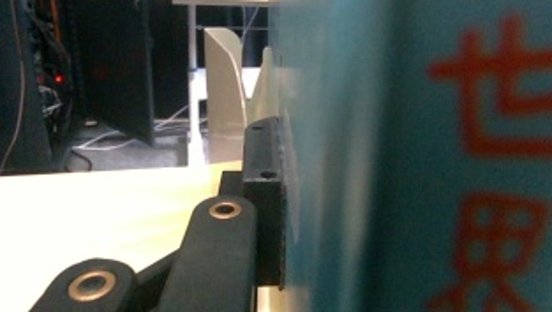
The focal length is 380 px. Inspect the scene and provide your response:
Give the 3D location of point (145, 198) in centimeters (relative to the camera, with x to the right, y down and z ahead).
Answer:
(-12.8, 4.1, 37.2)

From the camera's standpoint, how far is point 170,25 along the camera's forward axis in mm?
1785

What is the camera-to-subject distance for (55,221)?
1.082ft

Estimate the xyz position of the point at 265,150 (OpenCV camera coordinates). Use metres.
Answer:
(-0.003, -0.002, 0.108)

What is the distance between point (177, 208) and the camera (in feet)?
1.180

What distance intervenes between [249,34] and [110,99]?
0.737 m

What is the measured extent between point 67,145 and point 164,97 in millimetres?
507

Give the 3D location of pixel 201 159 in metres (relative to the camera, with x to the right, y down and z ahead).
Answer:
(-0.351, 0.016, 1.798)

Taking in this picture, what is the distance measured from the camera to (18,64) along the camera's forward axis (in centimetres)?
114.1

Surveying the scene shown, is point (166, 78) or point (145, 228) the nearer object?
point (145, 228)

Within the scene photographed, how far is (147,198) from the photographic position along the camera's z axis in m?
0.373

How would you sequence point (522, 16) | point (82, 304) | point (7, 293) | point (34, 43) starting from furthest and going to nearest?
point (34, 43), point (7, 293), point (82, 304), point (522, 16)

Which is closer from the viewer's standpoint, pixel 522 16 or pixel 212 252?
pixel 522 16

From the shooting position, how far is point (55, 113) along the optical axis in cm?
165.1

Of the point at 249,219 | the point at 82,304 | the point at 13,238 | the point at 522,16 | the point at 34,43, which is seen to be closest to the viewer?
the point at 522,16

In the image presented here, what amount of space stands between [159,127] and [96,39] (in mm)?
543

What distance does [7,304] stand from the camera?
0.249 metres

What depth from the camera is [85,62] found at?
175.7 centimetres

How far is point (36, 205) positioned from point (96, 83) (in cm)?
159.1

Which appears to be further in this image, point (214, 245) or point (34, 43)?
point (34, 43)

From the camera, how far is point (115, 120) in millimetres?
1756

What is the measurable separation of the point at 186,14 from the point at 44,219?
166.1 cm
